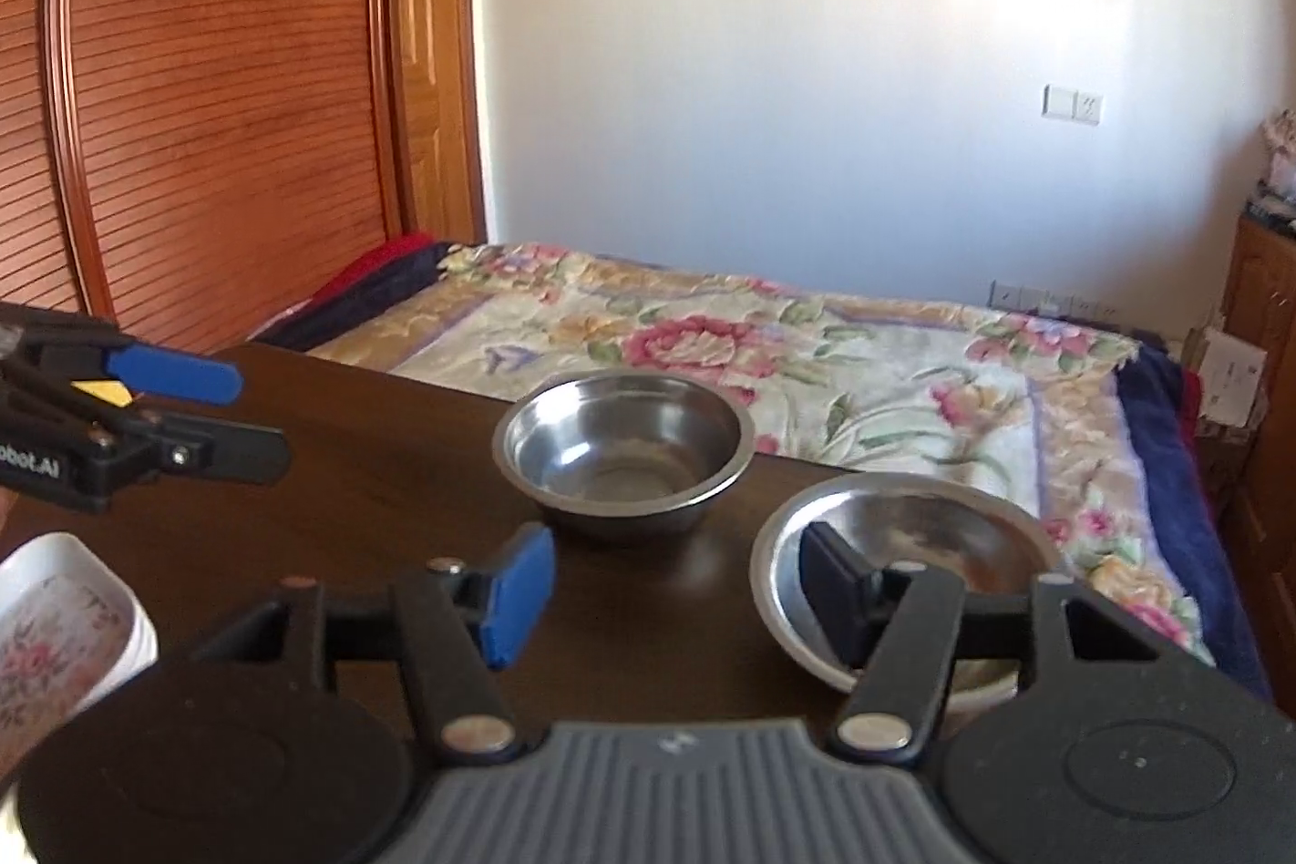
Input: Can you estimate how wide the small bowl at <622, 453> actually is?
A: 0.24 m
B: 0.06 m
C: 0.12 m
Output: C
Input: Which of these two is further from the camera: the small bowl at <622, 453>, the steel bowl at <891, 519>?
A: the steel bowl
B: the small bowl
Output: B
